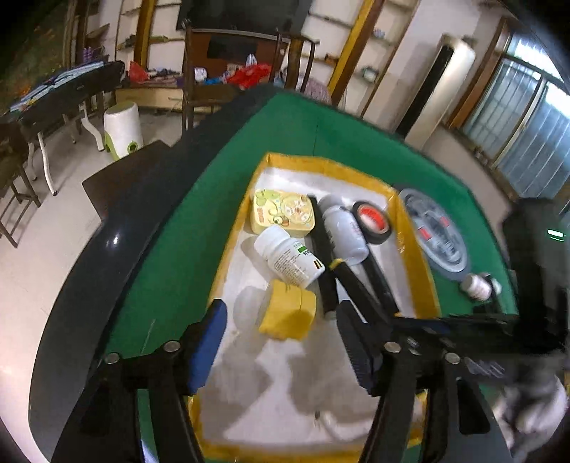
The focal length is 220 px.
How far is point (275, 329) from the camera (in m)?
0.135
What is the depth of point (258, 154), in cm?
29.2
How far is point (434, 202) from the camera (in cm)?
39.6
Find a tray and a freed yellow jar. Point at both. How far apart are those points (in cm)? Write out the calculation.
Tray: pixel (416, 256), depth ≈ 20.5 cm
Freed yellow jar: pixel (288, 313), depth ≈ 13.5 cm
Offset across the image ≈ 14.6 cm
Depth offset = 20.5 − 13.5 = 7.0 cm
Total distance = √(offset across the image² + depth offset²) = √(14.6² + 7.0²) = 16.2 cm
